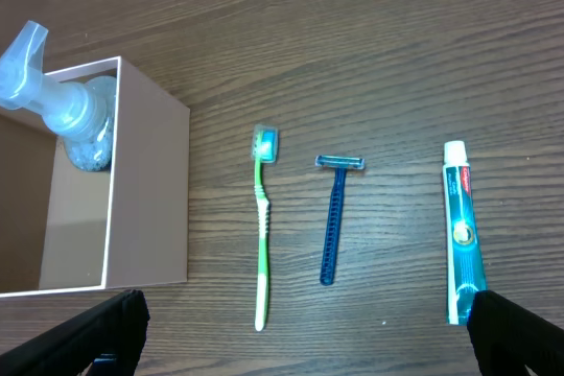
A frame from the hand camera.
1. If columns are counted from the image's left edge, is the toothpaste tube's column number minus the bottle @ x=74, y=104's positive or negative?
positive
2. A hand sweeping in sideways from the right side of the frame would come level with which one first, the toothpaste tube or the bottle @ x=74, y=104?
the toothpaste tube
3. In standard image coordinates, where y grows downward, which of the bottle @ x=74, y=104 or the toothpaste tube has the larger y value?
the toothpaste tube
